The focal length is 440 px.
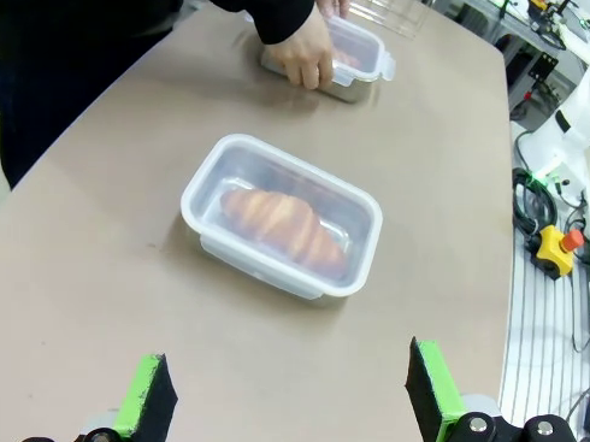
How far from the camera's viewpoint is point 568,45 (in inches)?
65.93

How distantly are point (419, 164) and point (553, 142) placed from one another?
0.518m

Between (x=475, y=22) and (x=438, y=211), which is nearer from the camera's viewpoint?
(x=438, y=211)

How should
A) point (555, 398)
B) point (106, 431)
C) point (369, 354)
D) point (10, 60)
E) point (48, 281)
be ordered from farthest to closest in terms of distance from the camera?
point (555, 398) → point (10, 60) → point (369, 354) → point (48, 281) → point (106, 431)

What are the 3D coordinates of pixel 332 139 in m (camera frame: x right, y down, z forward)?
(0.053, -0.113, 0.595)

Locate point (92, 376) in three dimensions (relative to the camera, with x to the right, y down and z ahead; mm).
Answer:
(-179, 137, 341)

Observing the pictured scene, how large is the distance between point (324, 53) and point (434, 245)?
0.290 meters

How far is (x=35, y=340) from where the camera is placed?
0.338 metres

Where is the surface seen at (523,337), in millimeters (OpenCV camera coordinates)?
(413, 208, 696)

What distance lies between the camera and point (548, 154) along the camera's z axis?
0.917 metres

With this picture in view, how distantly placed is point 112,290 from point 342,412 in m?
0.252

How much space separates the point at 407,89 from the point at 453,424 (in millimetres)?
703

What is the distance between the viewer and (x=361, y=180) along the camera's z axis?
569 mm

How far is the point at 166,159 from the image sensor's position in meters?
0.490

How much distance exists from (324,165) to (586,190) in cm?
80.9

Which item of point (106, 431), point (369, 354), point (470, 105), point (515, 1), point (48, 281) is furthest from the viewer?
point (515, 1)

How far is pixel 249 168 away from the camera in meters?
0.480

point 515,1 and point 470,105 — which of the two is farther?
point 515,1

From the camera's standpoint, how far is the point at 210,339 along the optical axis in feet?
1.300

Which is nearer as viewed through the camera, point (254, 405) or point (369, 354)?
point (254, 405)

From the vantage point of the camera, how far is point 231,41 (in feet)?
2.130

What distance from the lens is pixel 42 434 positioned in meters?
0.298

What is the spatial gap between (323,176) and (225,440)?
283mm
